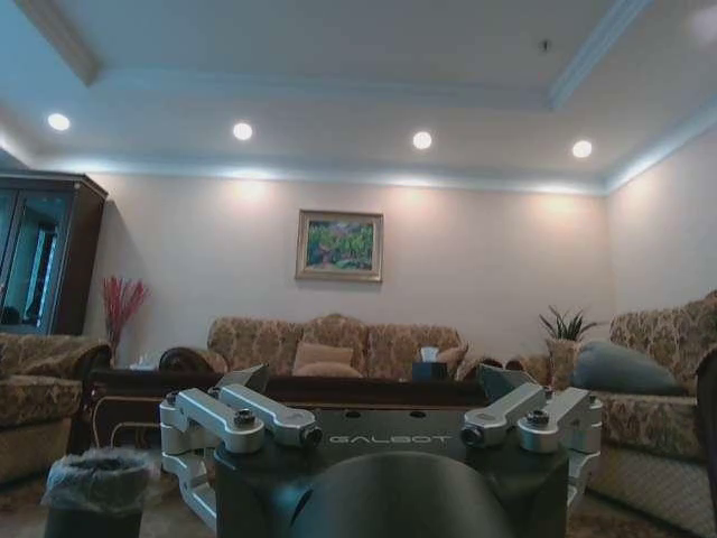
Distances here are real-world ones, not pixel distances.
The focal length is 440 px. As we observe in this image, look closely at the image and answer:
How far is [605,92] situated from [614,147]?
36.53 inches

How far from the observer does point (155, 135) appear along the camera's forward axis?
4021 mm

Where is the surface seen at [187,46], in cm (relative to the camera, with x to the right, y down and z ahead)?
(-116.4, -158.9, 306.5)

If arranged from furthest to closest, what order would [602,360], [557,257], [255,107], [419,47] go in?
[557,257], [255,107], [419,47], [602,360]

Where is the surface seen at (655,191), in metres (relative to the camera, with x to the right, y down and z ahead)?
(2.643, -0.713, 3.808)

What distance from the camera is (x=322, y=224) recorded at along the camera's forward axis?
4.249 m

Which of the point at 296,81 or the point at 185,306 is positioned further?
the point at 185,306

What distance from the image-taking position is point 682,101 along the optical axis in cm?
333.8

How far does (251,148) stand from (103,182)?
1.476 m

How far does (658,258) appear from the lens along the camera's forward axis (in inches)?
147.03

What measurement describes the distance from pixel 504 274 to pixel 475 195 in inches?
33.25

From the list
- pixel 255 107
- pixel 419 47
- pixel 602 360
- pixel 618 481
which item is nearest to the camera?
pixel 618 481

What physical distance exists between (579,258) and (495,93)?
1.921 metres

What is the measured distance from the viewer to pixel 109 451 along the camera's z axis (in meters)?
1.306

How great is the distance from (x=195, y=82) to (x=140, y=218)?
59.06 inches

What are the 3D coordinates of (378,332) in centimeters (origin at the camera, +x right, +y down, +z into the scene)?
(21.0, 50.7, 374.3)

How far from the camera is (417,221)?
4.326 m

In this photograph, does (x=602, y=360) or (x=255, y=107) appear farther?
(x=255, y=107)

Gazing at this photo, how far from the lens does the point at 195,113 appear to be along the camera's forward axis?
3691 mm

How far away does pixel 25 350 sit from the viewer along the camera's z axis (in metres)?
2.358

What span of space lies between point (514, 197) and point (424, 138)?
120.7 centimetres

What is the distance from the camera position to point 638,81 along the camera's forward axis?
3.130 m
